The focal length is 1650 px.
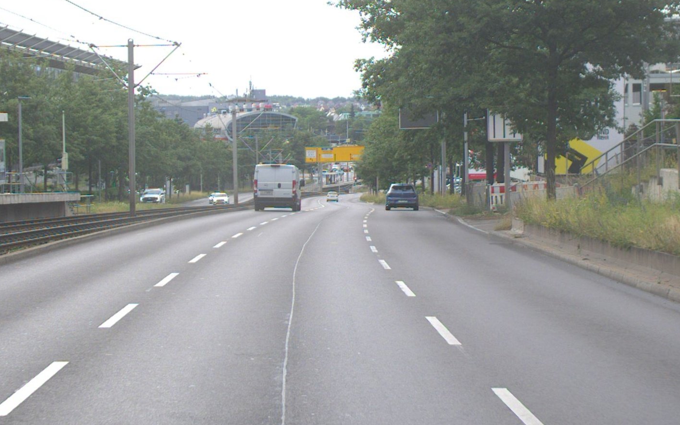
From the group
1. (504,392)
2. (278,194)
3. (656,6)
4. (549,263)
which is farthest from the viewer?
(278,194)

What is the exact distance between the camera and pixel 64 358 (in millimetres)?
14460

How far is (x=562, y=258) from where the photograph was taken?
1248 inches

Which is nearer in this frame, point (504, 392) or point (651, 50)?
point (504, 392)

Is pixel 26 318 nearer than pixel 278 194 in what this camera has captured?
Yes

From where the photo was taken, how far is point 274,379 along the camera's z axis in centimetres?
1288

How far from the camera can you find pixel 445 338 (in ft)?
53.9

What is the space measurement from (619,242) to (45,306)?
11.1m

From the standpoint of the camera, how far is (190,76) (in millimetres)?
68976

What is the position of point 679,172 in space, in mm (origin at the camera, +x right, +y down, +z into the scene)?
(7064, -820, 34566)

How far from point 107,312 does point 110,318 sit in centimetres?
89

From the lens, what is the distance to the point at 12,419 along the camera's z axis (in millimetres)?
10642

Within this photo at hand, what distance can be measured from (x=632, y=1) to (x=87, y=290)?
900 inches

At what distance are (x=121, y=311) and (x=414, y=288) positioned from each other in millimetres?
5885

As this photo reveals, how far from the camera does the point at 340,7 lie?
69.6 m

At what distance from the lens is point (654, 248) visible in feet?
85.4

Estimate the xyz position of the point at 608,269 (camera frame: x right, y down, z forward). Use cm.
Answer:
(439, 92, 2715)

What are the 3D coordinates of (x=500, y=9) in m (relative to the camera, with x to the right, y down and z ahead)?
(4.06, -5.12, 41.98)

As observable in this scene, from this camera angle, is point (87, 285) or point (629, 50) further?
point (629, 50)

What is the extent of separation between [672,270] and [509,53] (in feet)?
79.8

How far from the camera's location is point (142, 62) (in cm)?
6908

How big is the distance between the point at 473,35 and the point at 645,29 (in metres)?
5.71

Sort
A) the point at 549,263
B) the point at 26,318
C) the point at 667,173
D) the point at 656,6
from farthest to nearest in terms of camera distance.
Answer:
the point at 656,6
the point at 667,173
the point at 549,263
the point at 26,318
